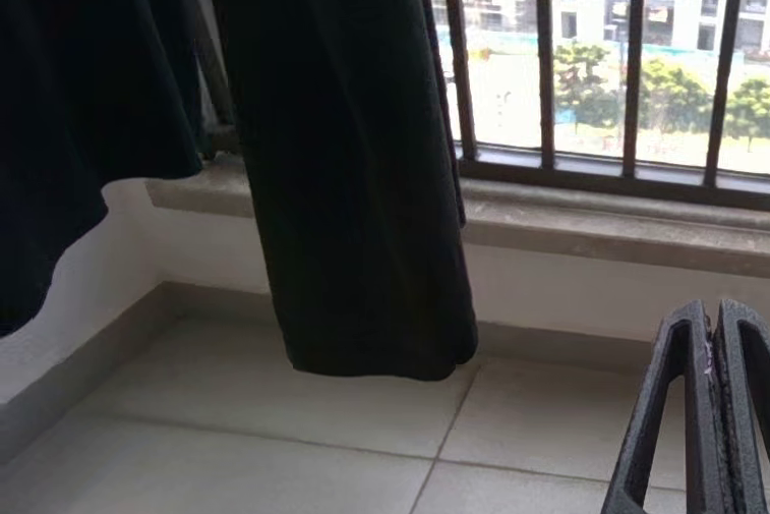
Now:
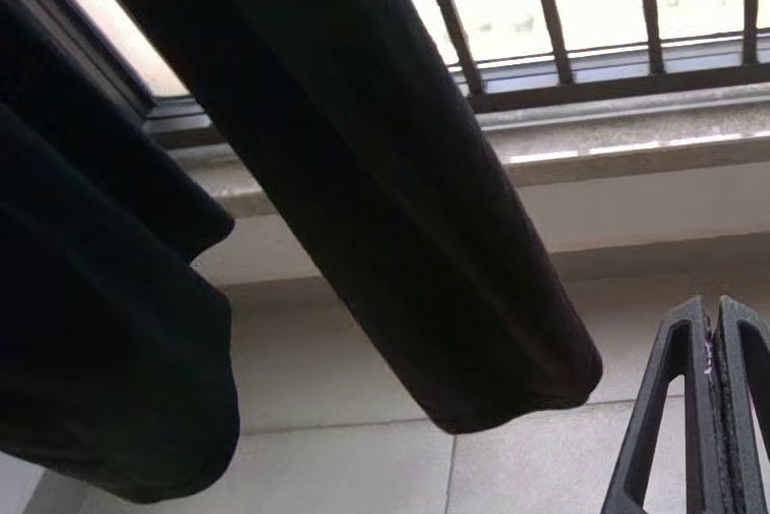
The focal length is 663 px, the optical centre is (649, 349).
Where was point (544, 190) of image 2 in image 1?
[579, 262]
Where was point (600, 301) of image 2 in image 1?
[601, 393]
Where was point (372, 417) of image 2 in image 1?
[346, 442]
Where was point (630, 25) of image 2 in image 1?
[694, 154]
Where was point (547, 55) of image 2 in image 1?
[615, 158]
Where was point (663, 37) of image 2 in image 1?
[720, 166]
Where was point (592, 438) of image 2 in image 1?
[565, 509]
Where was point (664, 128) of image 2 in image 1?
[705, 233]
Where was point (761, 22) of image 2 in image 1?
out of view
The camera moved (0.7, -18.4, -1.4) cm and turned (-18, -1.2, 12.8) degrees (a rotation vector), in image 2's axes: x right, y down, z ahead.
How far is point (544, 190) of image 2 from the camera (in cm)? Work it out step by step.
Same point in image 1: (579, 262)
Lens distortion: small
Without the rotation = (579, 262) rotated by (18, 1.2, -12.8) degrees = (543, 54)
Parallax in y = 54 - 190 = -136 px
Pixels from centre = 54 - 349 = -295 px
Depth = (focal length * move down - pixels from centre * move ahead) / parallax = (663 * (-18.4) - (-295) * (-1.4)) / (-136) = (-12199.2 - 413) / (-136) = -12612.2 / (-136) = 92.7 cm
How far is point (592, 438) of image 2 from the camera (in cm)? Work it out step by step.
Same point in image 1: (565, 509)
Lens distortion: small
Without the rotation = (565, 509) rotated by (18, 1.2, -12.8) degrees = (595, 312)
Parallax in y = 312 - 438 = -126 px
Pixels from centre = 312 - 349 = -37 px
Depth = (focal length * move down - pixels from centre * move ahead) / parallax = (663 * (-18.4) - (-37) * (-1.4)) / (-126) = (-12199.2 - 51.8) / (-126) = -12251 / (-126) = 97.2 cm
